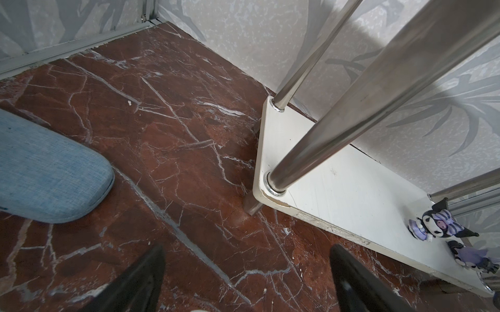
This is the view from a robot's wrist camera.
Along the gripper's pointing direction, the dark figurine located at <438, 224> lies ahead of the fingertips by 0.13 metres.
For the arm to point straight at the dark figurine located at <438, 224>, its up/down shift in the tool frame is 0.12 metres down.
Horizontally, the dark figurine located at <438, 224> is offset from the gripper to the right.
